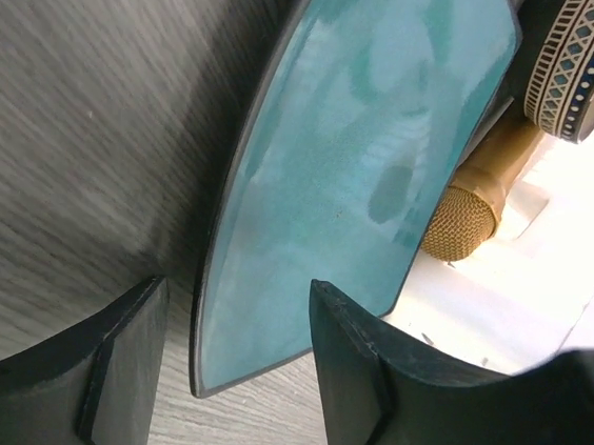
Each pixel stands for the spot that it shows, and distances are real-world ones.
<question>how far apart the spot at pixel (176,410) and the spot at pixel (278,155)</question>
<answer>Best guess: 12.4 centimetres.</answer>
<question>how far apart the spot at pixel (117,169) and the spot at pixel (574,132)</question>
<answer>Best guess: 27.5 centimetres.</answer>
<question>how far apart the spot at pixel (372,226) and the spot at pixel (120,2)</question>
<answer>Best guess: 15.0 centimetres.</answer>
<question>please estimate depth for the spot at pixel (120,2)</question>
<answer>Its depth is about 9.7 centimetres.</answer>
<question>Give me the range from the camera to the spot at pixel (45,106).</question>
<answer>About 9.4 centimetres.</answer>
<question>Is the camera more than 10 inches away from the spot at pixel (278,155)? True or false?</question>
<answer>false</answer>
